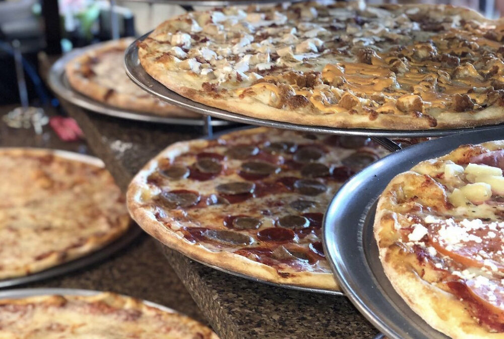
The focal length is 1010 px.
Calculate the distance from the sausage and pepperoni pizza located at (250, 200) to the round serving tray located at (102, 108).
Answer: 1.6 ft
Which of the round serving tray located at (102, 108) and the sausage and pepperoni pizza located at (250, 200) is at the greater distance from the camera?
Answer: the round serving tray
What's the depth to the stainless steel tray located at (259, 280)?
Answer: 4.2 ft
